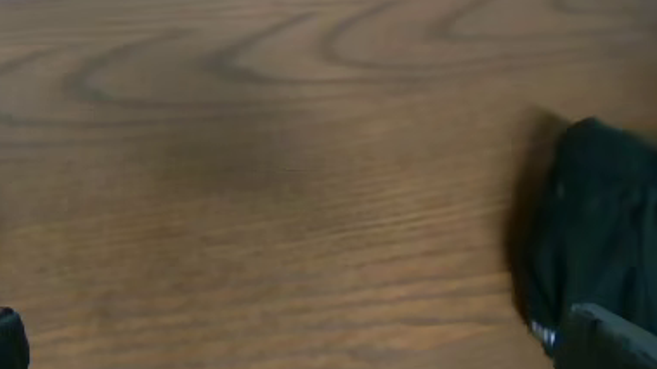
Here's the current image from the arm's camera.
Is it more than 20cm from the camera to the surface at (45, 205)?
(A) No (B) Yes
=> B
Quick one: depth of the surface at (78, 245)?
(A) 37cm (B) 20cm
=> A
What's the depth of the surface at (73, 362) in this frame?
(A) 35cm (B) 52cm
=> A
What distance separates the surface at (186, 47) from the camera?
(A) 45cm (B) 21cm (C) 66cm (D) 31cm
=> A
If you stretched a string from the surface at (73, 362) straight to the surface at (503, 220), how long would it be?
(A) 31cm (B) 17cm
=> A
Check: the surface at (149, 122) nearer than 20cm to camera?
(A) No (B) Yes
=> A
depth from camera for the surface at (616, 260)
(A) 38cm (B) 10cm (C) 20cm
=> A
